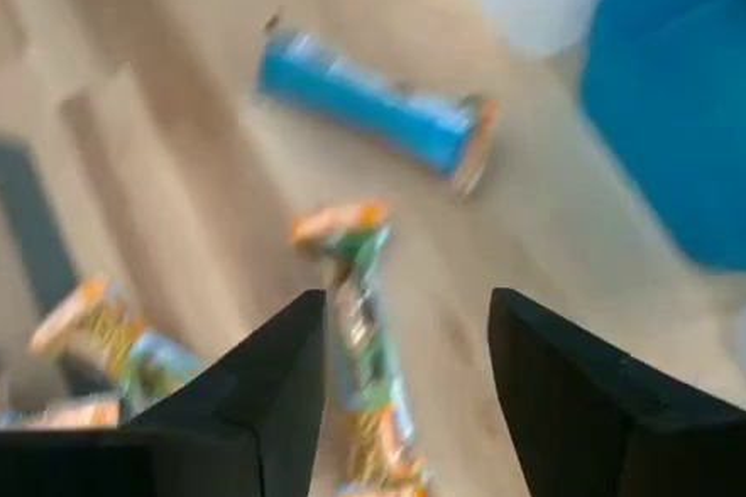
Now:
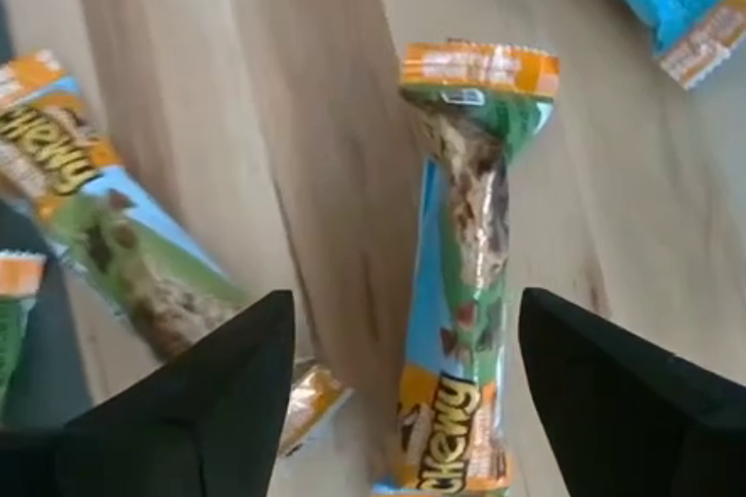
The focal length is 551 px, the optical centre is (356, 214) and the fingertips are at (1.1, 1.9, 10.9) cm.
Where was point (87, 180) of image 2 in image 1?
[133, 341]
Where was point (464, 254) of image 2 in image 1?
[346, 331]
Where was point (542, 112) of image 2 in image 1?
[381, 234]
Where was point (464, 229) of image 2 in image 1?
[343, 315]
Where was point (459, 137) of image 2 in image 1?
[330, 263]
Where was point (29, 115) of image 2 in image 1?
[96, 313]
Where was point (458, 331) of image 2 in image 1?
[355, 380]
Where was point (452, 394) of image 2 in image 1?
[359, 420]
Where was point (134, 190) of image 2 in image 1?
[160, 339]
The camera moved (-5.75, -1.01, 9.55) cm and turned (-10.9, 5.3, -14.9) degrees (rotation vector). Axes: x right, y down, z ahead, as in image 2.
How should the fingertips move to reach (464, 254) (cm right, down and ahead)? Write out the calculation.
Same point in image 1: (346, 331)
Lens distortion: small
With the camera's turn undone = (346, 331) rotated by (10.9, -5.3, 14.9) degrees = (280, 213)
Disparity in x = 280 - 464 = -184 px
Pixels from centre = 280 - 356 = -76 px
Depth = (focal length * move right - pixels from centre * move ahead) / disparity = (551 * (-5.75) - (-76) * 9.55) / (-184) = (-3168.25 - (-725.8)) / (-184) = -2442.45 / (-184) = 13.3 cm
Right of the camera = (x - centre x) * depth / focal length = (464 - 356) * 13.3 / 551 = 2.6 cm
Down from the camera = (y - centre y) * depth / focal length = (254 - 214) * 13.3 / 551 = 1.0 cm
From the fingertips = (right, down, depth) - fingertips = (2.6, 1.0, 13.3) - (1.1, 1.9, 10.9) = (1.5, -0.9, 2.4) cm
Between the fingers? no
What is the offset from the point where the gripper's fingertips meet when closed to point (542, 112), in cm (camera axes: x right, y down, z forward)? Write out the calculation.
Same point in image 1: (381, 234)
Lens distortion: small
With the camera's turn undone = (381, 234) rotated by (10.9, -5.3, 14.9) degrees = (338, 129)
Disparity in x = 338 - 542 = -204 px
Pixels from centre = 338 - 356 = -18 px
Depth = (focal length * move right - pixels from centre * move ahead) / disparity = (551 * (-5.75) - (-18) * 9.55) / (-204) = (-3168.25 - (-171.9)) / (-204) = -2996.35 / (-204) = 14.7 cm
Right of the camera = (x - centre x) * depth / focal length = (542 - 356) * 14.7 / 551 = 5.0 cm
Down from the camera = (y - centre y) * depth / focal length = (112 - 214) * 14.7 / 551 = -2.7 cm
From the fingertips = (right, down, depth) - fingertips = (5.0, -2.7, 14.7) - (1.1, 1.9, 10.9) = (3.9, -4.6, 3.8) cm
Between the fingers? no
